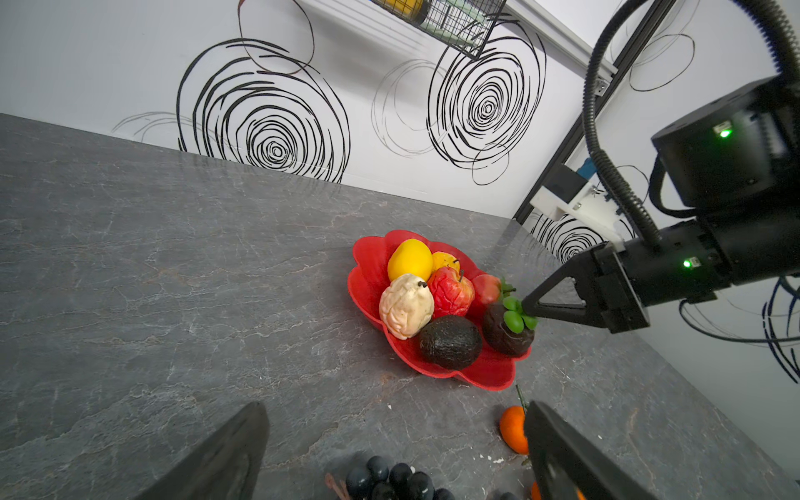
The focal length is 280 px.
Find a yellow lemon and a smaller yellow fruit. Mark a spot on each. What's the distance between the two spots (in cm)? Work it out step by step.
Yellow lemon: pixel (412, 259), depth ≈ 38.3 cm
Smaller yellow fruit: pixel (443, 259), depth ≈ 42.0 cm
Offset across the image ≈ 4.8 cm
Depth offset = 42.0 − 38.3 = 3.7 cm
Straight-line distance = √(offset across the image² + depth offset²) = √(4.8² + 3.7²) = 6.1 cm
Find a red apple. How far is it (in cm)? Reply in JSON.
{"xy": [451, 287], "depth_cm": 35.6}
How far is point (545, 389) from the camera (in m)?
0.38
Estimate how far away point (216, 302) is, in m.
0.29
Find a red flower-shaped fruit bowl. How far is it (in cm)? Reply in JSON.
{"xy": [490, 373], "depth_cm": 31.1}
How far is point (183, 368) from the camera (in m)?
0.24
